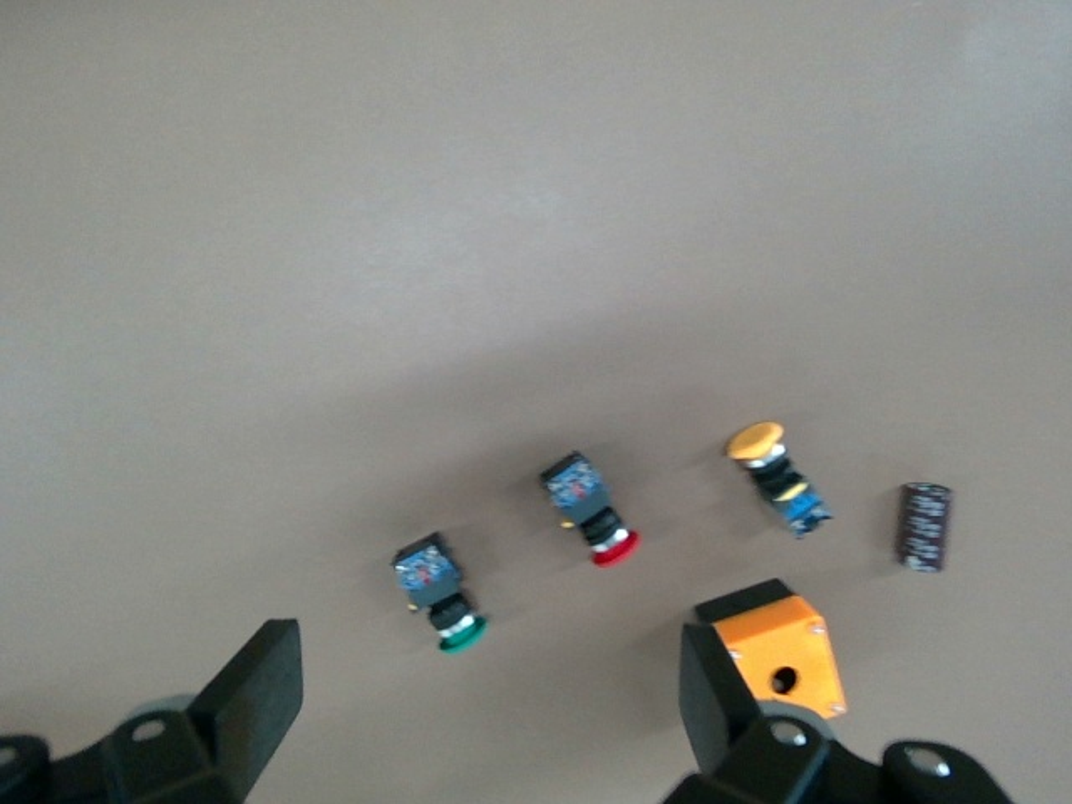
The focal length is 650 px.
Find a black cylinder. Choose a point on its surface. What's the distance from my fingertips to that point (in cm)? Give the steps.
Where the fingertips would meet: at (497, 640), depth ≈ 16.4 cm
Black cylinder: at (923, 525), depth ≈ 47.6 cm
Ahead = object depth - fingertip depth = 47.6 - 16.4 = 31.2 cm
Right of the fingertips ≈ 29.5 cm
Down from the fingertips ≈ 3.0 cm
Straight-line distance = √(ahead² + right² + down²) = √(31.2² + 29.5² + 3.0²) = 43.0 cm
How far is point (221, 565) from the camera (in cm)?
46.3
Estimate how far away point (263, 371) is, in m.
0.442
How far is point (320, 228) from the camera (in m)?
0.429
